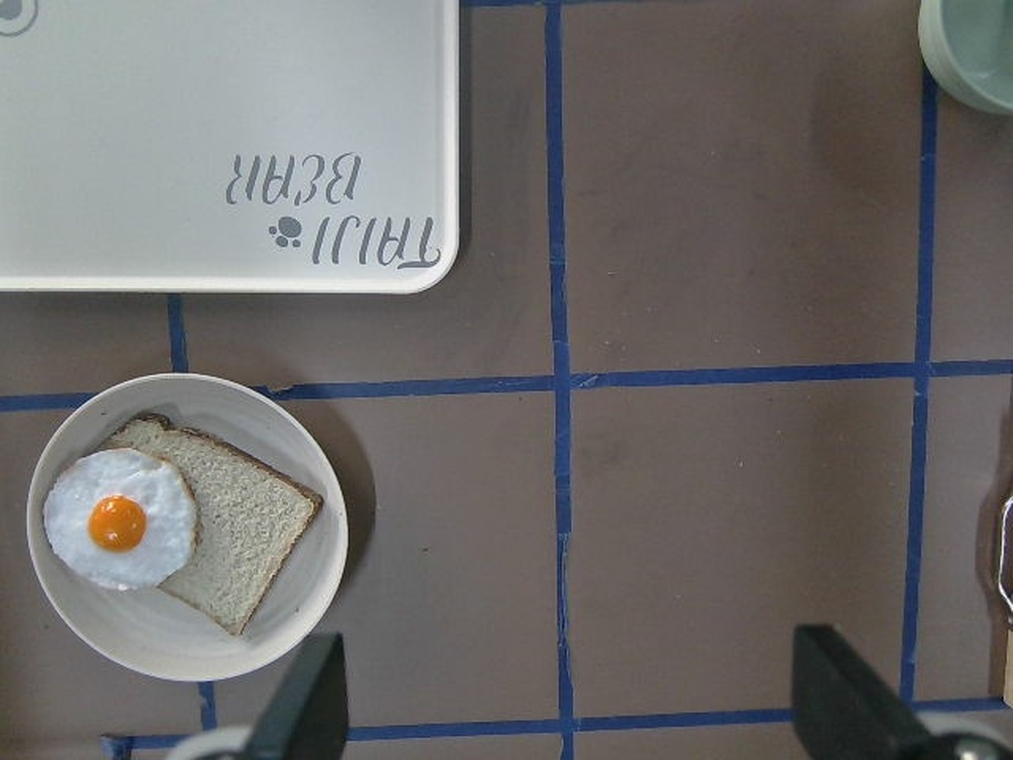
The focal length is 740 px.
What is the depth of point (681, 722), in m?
0.510
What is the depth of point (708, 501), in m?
0.491
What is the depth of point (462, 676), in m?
0.503
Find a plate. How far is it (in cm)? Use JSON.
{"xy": [143, 629], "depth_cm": 47.9}
